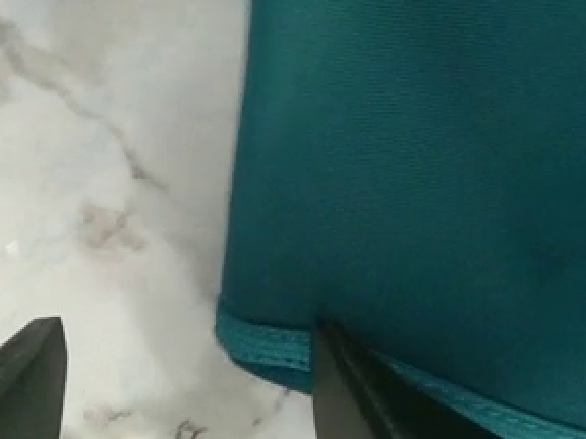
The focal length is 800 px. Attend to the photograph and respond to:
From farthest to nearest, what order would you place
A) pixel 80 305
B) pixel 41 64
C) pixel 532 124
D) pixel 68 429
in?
pixel 68 429 → pixel 80 305 → pixel 41 64 → pixel 532 124

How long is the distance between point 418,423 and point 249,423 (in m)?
0.10

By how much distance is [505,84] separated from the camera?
13.2 cm

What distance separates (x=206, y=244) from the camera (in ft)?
0.56

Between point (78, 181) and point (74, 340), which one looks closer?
point (78, 181)

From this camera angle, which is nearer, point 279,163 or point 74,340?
point 279,163

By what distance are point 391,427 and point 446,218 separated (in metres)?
0.06

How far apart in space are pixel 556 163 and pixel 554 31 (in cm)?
2.2

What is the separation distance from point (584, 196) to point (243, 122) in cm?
6.1

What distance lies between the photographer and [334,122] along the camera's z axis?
14.1 cm

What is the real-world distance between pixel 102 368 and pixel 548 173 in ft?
0.38

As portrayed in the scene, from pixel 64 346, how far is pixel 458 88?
0.08m

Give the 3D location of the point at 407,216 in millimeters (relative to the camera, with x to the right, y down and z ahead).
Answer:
(20, -1, 146)

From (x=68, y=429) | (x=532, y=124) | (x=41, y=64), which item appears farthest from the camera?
(x=68, y=429)

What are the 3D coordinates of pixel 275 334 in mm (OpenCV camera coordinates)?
(-4, 24, 165)

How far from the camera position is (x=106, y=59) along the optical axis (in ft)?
0.51

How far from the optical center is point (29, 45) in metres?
0.16

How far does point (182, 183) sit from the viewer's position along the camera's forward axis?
163 millimetres

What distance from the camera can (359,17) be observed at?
0.433 ft

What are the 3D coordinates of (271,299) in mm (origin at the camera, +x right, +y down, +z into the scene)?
(-5, 16, 162)

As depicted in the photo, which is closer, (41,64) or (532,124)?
(532,124)

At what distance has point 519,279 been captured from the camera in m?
0.14

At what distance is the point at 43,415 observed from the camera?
0.392ft
